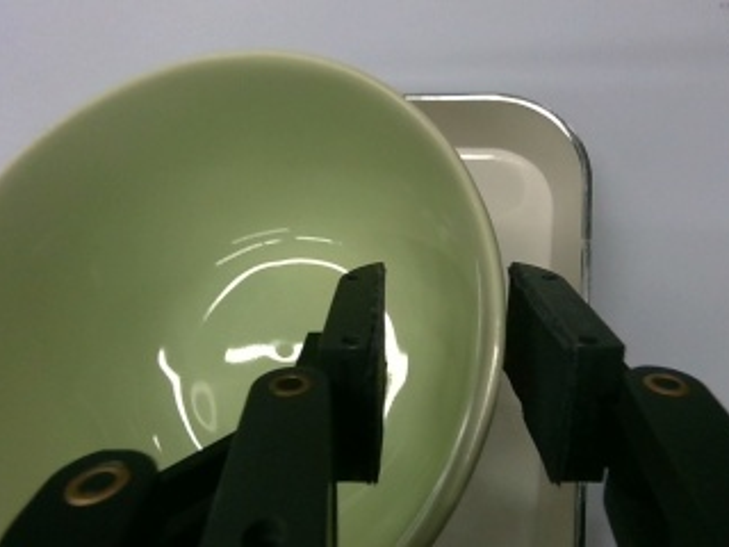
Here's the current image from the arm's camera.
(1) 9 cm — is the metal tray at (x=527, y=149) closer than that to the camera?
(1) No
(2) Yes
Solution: (1)
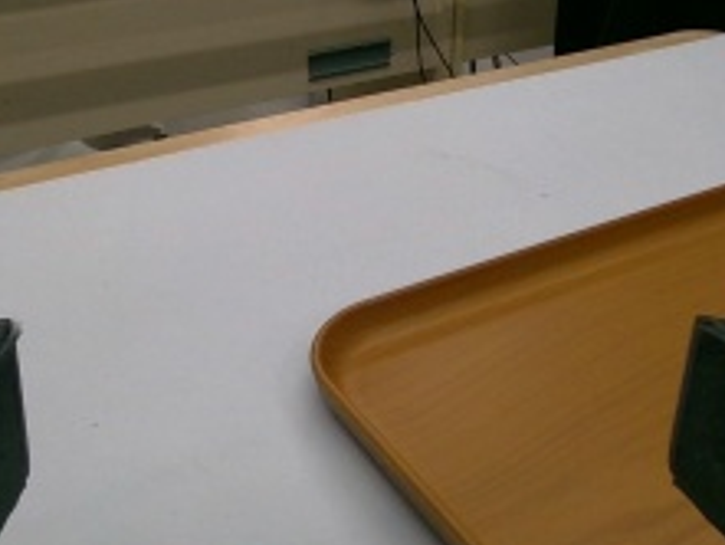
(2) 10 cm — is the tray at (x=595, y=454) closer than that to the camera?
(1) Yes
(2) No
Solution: (2)
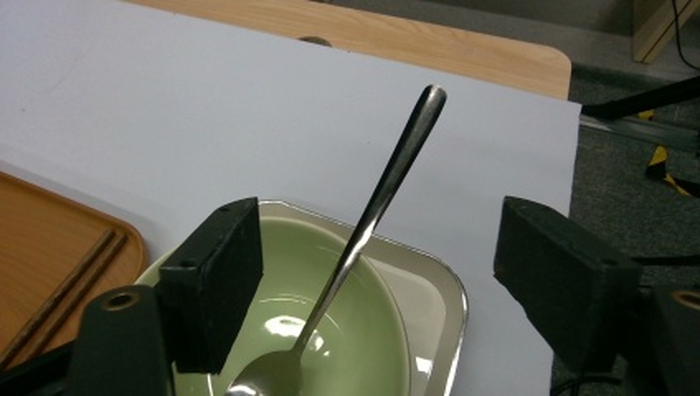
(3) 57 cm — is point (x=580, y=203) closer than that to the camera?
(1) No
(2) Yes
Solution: (1)
